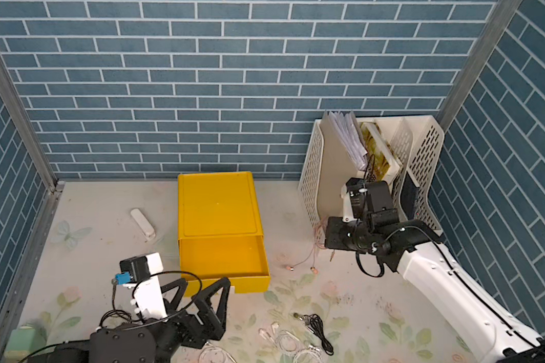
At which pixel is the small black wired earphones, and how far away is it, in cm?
(313, 321), 92.2 cm
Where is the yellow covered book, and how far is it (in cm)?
(383, 164), 91.2 cm
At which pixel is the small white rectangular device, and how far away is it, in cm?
(145, 226), 108.3 cm
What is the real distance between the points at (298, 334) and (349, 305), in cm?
15.8
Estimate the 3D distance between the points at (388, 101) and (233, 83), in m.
0.44
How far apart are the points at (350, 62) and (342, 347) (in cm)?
70.7
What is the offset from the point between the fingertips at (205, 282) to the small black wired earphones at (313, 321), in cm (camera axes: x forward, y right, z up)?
33.3, 25.4, -15.5
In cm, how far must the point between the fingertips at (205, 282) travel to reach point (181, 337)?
10.4
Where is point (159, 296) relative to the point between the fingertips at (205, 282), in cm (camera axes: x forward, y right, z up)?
-9.4, -5.8, -0.1
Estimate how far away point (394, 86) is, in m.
1.02
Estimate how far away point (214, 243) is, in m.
0.87
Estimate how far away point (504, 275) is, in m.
0.87
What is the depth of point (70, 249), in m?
1.07
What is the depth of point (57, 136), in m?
1.14
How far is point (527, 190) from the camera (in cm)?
80.6
